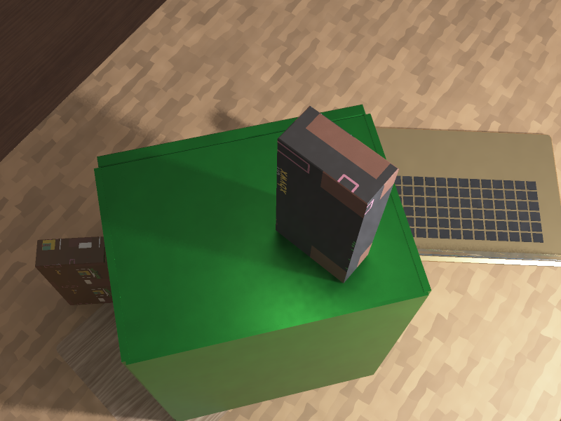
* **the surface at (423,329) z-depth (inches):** 41.8
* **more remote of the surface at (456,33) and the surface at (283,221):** surface at (456,33)
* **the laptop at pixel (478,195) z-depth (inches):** 45.1
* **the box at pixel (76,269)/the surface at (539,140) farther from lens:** surface at (539,140)
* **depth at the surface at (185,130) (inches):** 47.4
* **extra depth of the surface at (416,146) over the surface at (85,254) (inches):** 10.5
